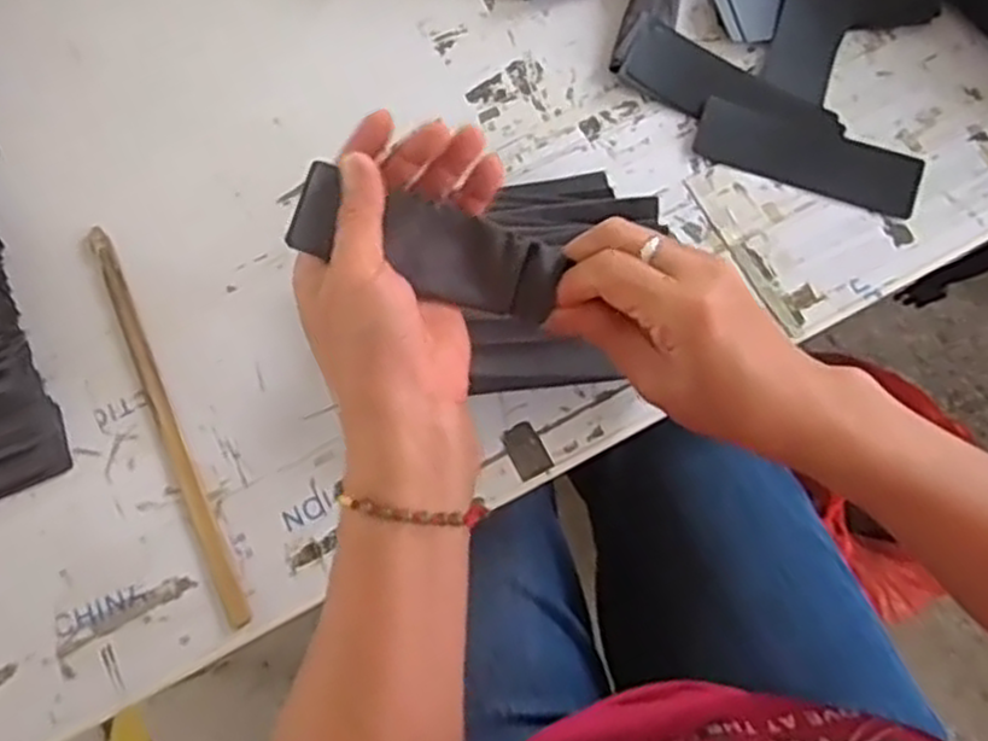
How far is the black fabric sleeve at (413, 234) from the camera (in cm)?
41.1
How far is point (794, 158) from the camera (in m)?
0.603
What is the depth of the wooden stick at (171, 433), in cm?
55.5
